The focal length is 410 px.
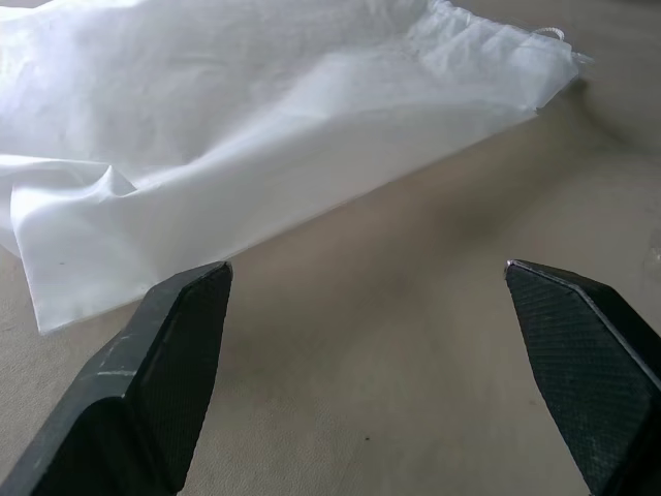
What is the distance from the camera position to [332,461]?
118 mm

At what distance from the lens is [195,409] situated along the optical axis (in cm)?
7.4

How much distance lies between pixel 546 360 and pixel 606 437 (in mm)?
20

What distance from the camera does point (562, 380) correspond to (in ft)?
0.257

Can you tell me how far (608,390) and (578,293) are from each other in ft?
0.055

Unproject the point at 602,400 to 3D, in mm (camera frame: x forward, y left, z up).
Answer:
(67, -45, -25)

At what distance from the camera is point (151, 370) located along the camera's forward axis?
0.060 m

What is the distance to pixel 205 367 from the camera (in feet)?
0.260

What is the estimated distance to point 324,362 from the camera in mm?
135

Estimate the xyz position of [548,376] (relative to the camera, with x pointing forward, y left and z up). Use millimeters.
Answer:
(83, -45, -27)

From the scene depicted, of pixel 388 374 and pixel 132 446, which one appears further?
pixel 388 374

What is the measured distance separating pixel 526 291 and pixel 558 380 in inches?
0.83

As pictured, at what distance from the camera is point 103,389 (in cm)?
5.6

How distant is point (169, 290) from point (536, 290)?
0.249 ft

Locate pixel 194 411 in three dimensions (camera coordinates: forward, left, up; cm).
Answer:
(7.3, 2.5, -3.0)

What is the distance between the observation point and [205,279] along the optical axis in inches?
3.21

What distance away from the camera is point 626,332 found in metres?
0.064

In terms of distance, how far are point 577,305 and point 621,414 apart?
0.062ft
